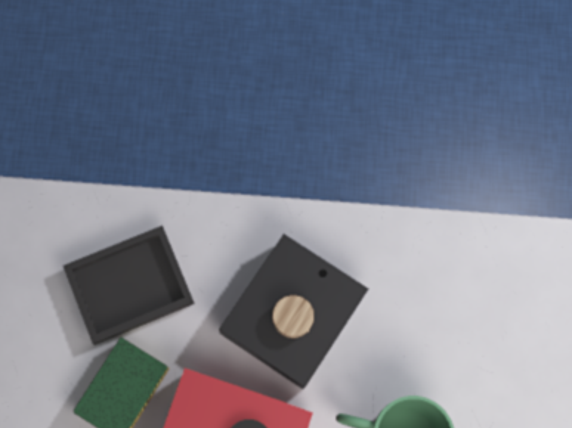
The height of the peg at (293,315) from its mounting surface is 0.7 inches.
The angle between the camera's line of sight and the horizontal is 76 deg.
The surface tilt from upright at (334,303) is 90 deg.
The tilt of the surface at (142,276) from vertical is 90 deg.
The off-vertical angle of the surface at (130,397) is 90 deg.
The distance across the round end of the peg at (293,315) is 1.6 inches.
